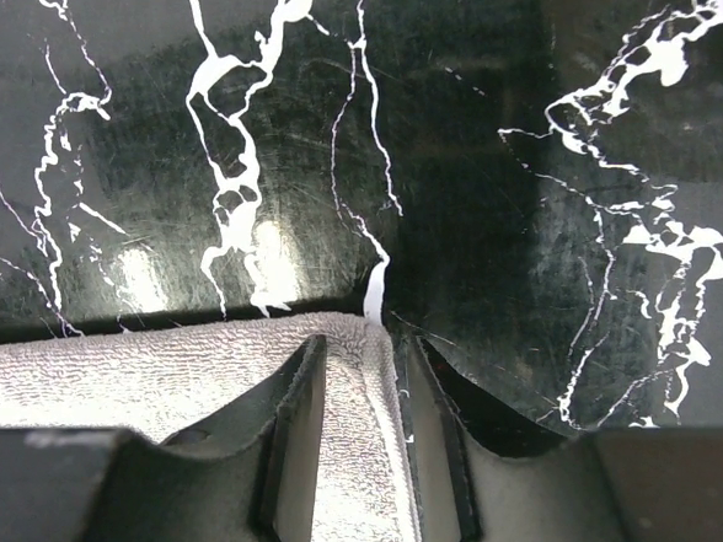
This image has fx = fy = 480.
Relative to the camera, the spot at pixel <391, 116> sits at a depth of 5.4 in.
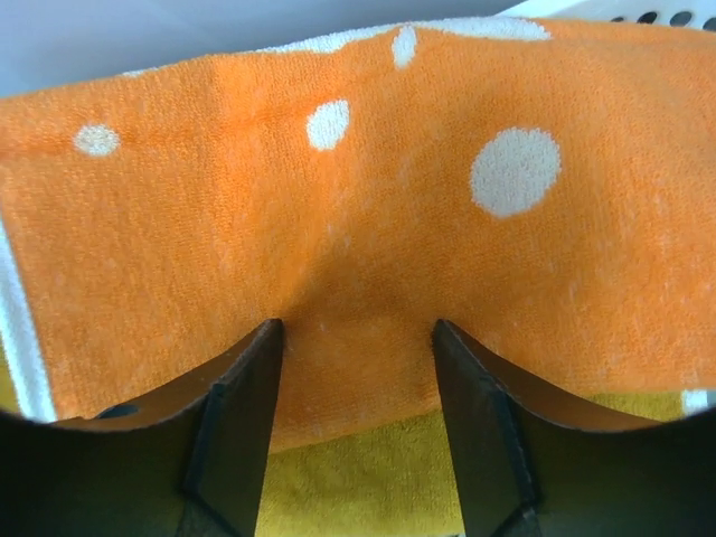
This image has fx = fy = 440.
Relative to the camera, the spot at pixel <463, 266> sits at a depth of 5.7 in.
